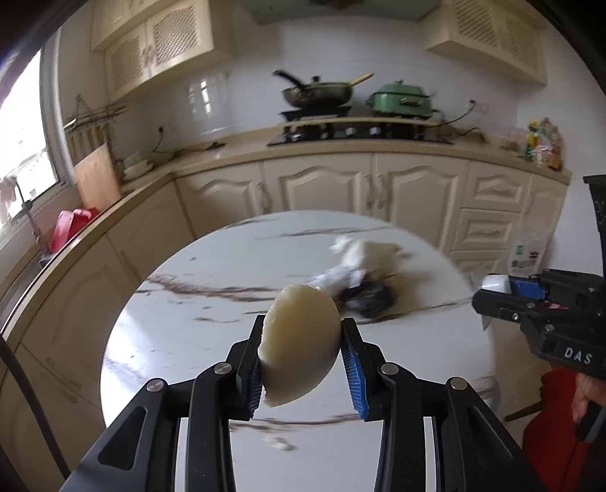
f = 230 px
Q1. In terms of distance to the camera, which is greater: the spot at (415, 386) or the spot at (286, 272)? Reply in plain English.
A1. That's the spot at (286, 272).

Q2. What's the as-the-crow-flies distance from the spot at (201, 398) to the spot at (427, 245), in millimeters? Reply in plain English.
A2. Approximately 447 mm.

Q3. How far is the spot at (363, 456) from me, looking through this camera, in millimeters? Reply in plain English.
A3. It's about 173 mm away.

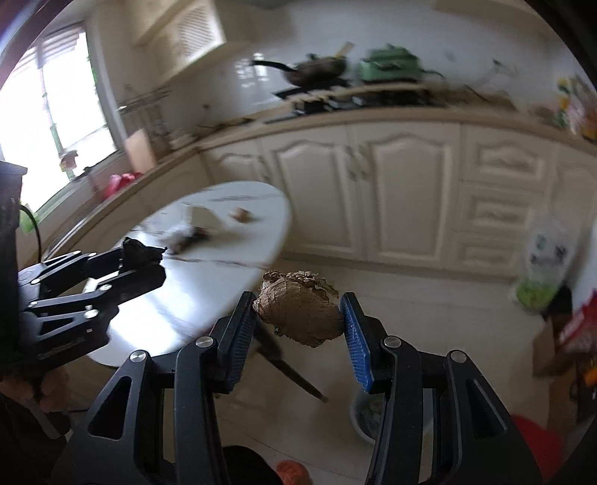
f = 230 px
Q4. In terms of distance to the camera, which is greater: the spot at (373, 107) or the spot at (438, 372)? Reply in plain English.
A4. That's the spot at (373, 107).

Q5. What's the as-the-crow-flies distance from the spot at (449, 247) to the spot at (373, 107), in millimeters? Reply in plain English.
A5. Approximately 653 mm.

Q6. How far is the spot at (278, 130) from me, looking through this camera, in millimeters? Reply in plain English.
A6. It's about 856 mm away.

